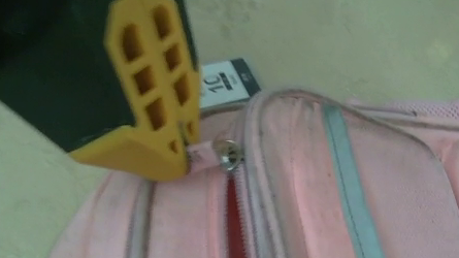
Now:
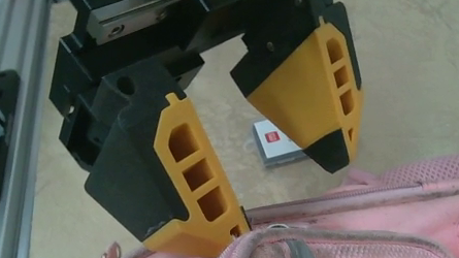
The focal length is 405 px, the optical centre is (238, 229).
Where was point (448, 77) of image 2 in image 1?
[344, 42]
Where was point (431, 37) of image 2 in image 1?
[328, 0]
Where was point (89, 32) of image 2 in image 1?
moved
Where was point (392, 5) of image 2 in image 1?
out of view
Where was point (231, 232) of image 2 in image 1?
moved
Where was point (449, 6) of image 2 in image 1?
out of view
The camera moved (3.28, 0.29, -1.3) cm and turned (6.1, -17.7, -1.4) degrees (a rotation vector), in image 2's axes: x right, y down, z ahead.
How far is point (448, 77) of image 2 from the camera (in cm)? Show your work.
In image 1: (344, 42)
Lens distortion: small
Without the rotation = (344, 42) rotated by (-6.1, 17.7, 1.4) degrees = (491, 74)
Parallax in x = 491 - 448 = 43 px
Pixels from centre = 491 - 238 = 253 px
Depth = (focal length * move right - pixels from centre * move ahead) / parallax = (405 * 3.28 - 253 * (-1.3)) / 43 = (1328.4 - (-328.9)) / 43 = 1657.3 / 43 = 38.5 cm
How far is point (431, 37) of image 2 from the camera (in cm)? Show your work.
In image 1: (328, 0)
Lens distortion: small
Without the rotation = (328, 0) rotated by (-6.1, 17.7, 1.4) degrees = (470, 33)
Parallax in x = 470 - 431 = 39 px
Pixels from centre = 470 - 238 = 232 px
Depth = (focal length * move right - pixels from centre * move ahead) / parallax = (405 * 3.28 - 232 * (-1.3)) / 39 = (1328.4 - (-301.6)) / 39 = 1630 / 39 = 41.8 cm
